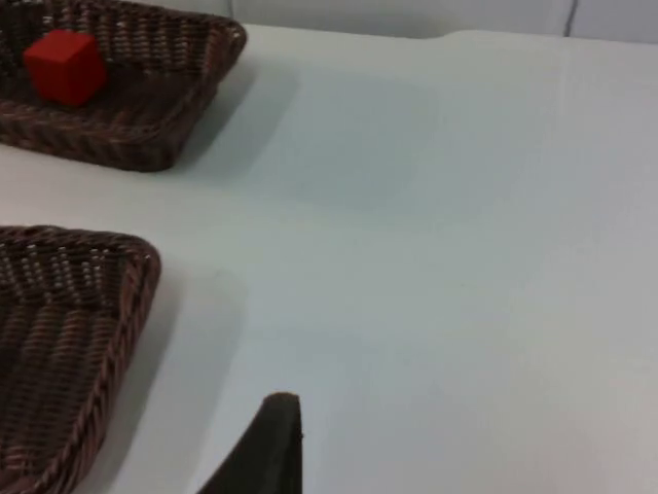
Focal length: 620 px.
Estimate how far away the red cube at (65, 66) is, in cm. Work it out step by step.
Actual size ≈ 7.4 cm
Edge pixels: (51, 32), (82, 104)
Apparent size = √((82 - 51)² + (104 - 32)²) = 78 px
Depth = focal length · actual size / apparent size = 620 · 7.4 / 78 = 58.8 cm
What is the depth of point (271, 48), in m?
0.712
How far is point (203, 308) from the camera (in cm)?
47.8
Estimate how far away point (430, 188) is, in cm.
55.3
